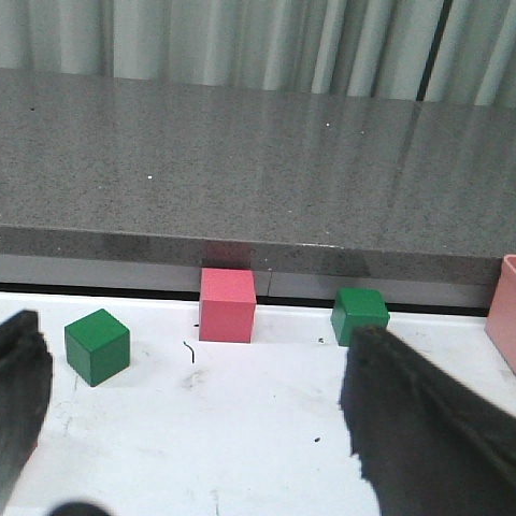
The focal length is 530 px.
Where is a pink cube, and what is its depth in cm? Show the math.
Position in the image: (227, 290)
Endpoints: (225, 341), (229, 270)
Size in pixels = √((229 - 225)² + (341 - 270)²) = 71 px
Actual size ≈ 8.1 cm
Distance = focal length × actual size / size in pixels = 530 × 8.1 / 71 = 60.5 cm
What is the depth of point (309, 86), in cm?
117.9
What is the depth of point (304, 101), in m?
1.10
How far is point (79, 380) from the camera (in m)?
0.54
